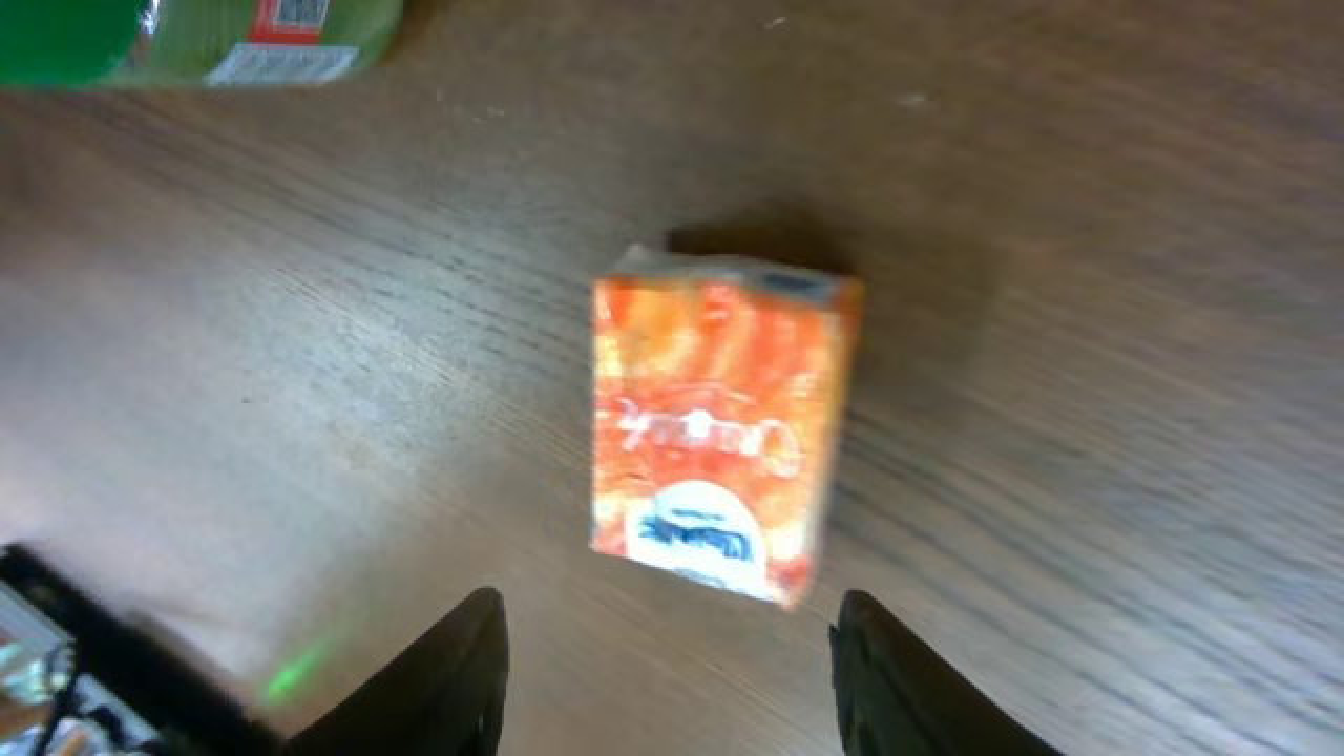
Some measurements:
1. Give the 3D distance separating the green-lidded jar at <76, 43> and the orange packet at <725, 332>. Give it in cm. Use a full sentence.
Taking depth into account, the green-lidded jar at <76, 43> and the orange packet at <725, 332> are 12.0 centimetres apart.
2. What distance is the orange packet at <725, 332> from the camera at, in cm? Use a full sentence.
The orange packet at <725, 332> is at a depth of 13.3 centimetres.
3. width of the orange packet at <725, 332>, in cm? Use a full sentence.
From the image, the width of the orange packet at <725, 332> is estimated at 5.2 centimetres.
